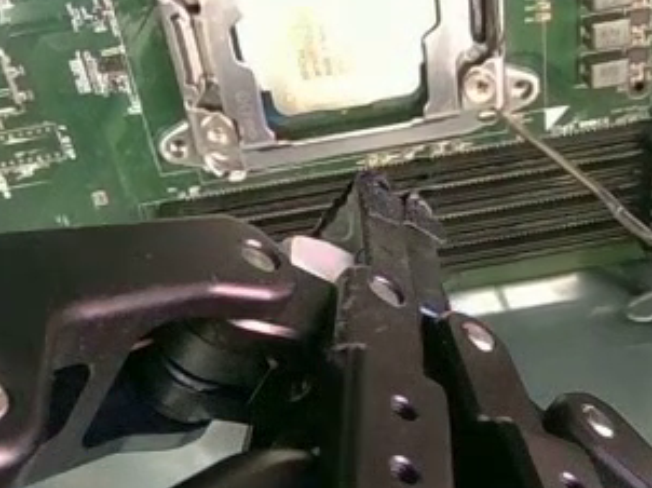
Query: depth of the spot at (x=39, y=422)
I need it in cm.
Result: 7.1 cm.
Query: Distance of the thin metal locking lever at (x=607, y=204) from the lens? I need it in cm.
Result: 24.8 cm.
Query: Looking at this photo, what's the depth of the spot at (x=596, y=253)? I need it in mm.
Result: 259 mm.
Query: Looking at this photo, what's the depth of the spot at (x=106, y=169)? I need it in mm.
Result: 236 mm.
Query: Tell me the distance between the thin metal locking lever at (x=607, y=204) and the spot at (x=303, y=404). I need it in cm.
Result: 17.2 cm.
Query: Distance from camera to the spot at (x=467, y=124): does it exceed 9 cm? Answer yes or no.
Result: Yes.
